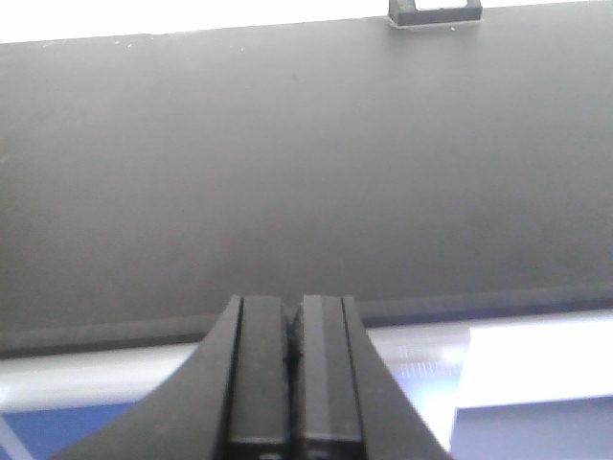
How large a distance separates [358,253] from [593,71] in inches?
18.32

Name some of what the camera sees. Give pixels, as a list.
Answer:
- wall socket (433, 12)

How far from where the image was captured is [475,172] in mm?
411

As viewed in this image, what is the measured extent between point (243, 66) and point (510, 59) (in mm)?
379

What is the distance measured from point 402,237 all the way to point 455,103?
0.263 metres

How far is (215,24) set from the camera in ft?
3.293

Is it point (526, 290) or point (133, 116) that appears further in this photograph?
point (133, 116)

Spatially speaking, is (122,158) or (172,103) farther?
(172,103)

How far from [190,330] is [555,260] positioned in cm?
25.0

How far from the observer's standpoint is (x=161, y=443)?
0.065 m

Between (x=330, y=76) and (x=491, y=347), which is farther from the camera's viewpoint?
(x=330, y=76)

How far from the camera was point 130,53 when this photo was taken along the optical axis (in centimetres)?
81.6

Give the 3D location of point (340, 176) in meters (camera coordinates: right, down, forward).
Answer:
(0.041, -0.029, 0.426)

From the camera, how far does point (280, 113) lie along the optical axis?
55.5cm

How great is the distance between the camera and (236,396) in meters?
0.084

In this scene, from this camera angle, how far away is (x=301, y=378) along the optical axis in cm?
8.6

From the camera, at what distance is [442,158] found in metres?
0.437

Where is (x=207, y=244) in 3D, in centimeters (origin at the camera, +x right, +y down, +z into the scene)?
(-6.8, 2.8, 36.3)
